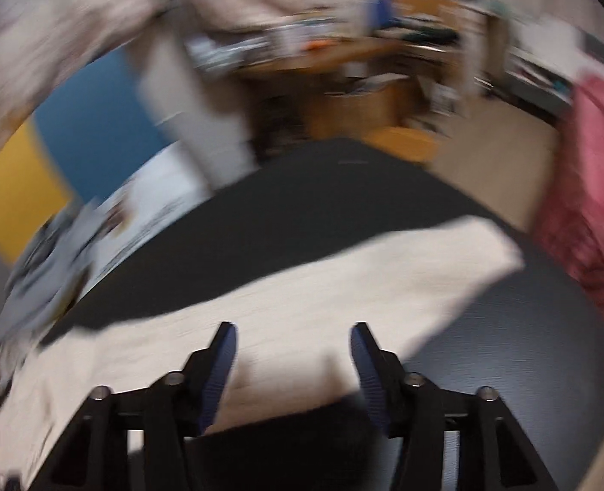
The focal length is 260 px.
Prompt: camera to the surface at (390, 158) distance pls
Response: 29.0 centimetres.

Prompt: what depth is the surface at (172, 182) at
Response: 56.8 centimetres.

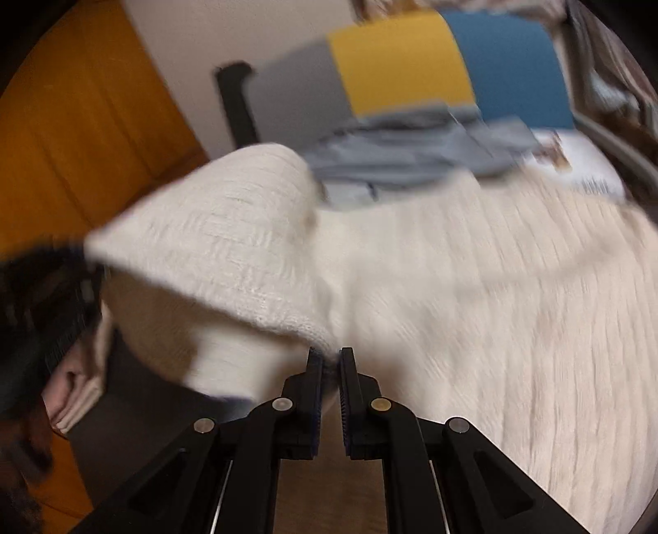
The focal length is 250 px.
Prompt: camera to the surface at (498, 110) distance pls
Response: 47.4 centimetres.

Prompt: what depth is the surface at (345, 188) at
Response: 58.3 centimetres.

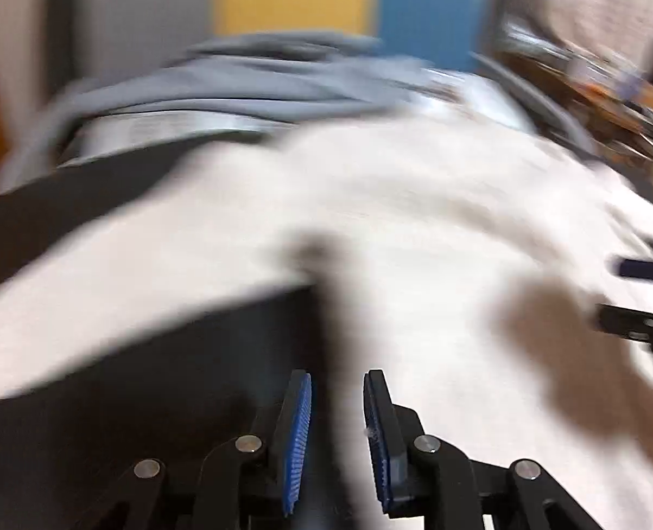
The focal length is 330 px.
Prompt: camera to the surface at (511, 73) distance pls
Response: 77.6 centimetres.

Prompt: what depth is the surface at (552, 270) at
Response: 22.5 centimetres.

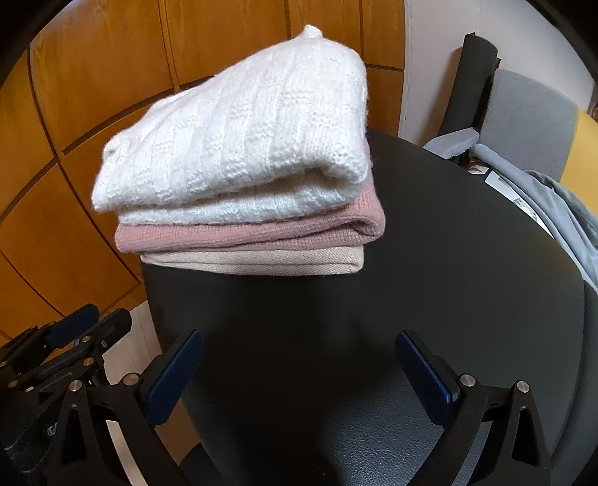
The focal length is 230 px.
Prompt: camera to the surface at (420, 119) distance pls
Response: 100.9 centimetres.

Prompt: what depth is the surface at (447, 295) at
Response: 19.7 centimetres.

